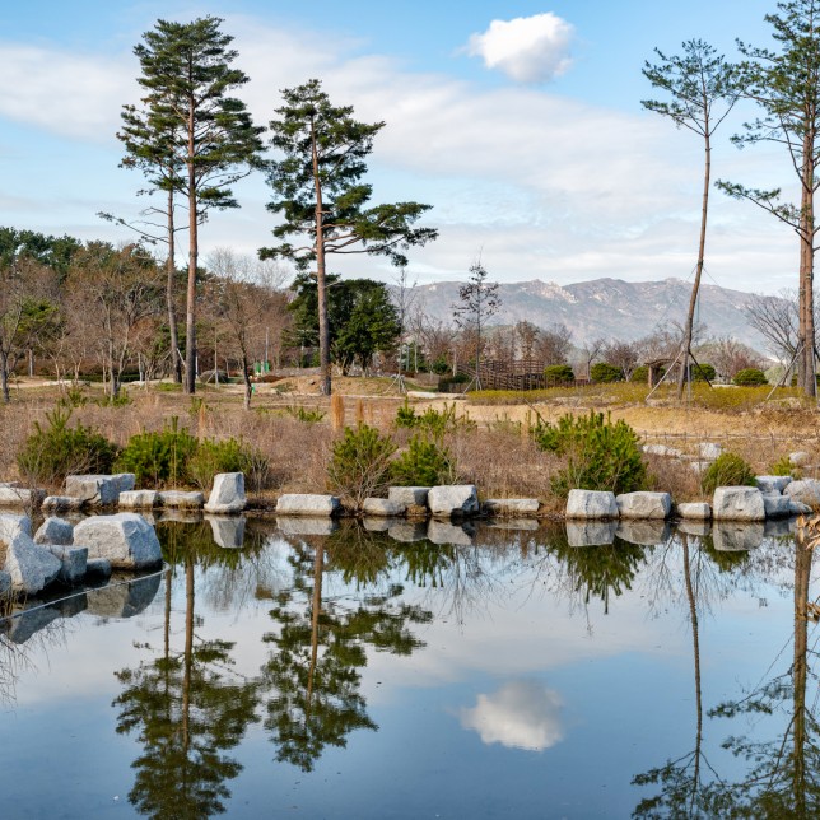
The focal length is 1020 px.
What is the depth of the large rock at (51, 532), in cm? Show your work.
Edge pixels: (34, 533), (73, 533)
True size ≈ 34.2 cm
Size in pixels = 73 - 34 = 39 px
Distance = focal length × true size / size in pixels = 1020 × 34.2 / 39 = 894.5 cm
